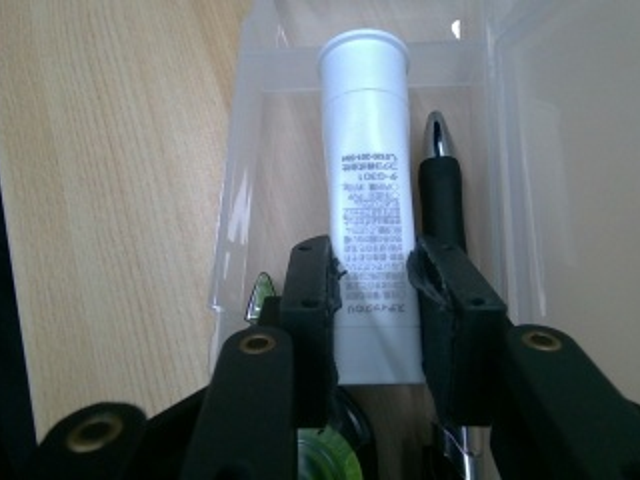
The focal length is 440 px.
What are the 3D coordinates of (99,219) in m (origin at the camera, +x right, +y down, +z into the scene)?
(-0.071, -0.007, 0.142)

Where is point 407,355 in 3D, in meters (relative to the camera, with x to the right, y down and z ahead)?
(0.017, 0.023, 0.085)

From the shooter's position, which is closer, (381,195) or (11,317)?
(381,195)

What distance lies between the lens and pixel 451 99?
0.135 meters

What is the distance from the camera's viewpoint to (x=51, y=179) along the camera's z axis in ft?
0.488

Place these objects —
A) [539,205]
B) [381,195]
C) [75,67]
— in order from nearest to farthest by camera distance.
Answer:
[381,195], [539,205], [75,67]

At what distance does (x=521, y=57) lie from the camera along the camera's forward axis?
13.5 centimetres

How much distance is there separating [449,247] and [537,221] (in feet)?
0.160

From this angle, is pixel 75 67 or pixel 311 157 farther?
pixel 75 67

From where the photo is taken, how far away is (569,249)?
11.7 cm

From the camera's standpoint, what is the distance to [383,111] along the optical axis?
0.294 feet

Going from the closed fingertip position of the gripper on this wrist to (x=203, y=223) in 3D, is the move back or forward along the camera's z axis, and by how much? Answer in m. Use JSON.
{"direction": "forward", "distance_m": 0.024}

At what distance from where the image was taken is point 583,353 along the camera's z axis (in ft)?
0.207

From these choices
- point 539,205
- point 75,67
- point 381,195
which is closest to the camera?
point 381,195

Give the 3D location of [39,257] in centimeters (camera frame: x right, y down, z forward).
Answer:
(-9.0, 0.5, 14.2)

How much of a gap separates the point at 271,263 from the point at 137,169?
0.057 meters

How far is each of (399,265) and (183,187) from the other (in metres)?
0.083

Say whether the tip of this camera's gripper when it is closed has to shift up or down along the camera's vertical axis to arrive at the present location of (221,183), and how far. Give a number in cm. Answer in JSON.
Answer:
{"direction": "up", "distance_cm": 2.5}

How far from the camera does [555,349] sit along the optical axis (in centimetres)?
6.4

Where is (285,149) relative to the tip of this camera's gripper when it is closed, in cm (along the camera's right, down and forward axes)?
(-2.4, -3.5, 2.7)

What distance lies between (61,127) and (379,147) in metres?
0.123

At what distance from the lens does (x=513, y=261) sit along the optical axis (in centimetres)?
11.9

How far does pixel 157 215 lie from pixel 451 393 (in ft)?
0.344

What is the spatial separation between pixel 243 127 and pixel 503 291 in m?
0.094

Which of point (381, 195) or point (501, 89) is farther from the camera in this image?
point (501, 89)

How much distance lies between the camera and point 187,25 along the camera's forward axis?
0.157 meters

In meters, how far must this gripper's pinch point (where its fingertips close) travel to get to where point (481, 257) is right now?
0.034
